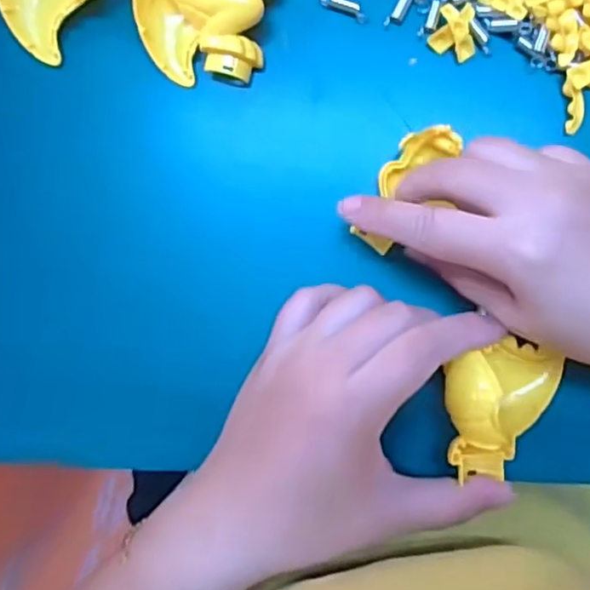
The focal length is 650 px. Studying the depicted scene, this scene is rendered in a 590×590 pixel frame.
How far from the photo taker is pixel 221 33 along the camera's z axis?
0.310 metres

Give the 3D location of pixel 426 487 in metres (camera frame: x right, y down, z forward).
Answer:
(0.060, 0.082, 0.300)

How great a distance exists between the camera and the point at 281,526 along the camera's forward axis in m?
0.291

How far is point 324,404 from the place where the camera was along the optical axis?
0.279m

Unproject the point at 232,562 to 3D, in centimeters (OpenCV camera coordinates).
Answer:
(-2.1, 10.4, 29.6)

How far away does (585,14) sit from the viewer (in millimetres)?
298

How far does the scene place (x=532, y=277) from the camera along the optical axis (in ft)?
0.785

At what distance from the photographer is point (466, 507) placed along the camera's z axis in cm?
30.2

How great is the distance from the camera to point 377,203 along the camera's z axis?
0.891 feet

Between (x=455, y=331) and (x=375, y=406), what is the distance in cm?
4.6

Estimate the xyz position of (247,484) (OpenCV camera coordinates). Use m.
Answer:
(-0.016, 0.075, 0.293)

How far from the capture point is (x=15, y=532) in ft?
2.080

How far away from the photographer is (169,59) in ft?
1.074
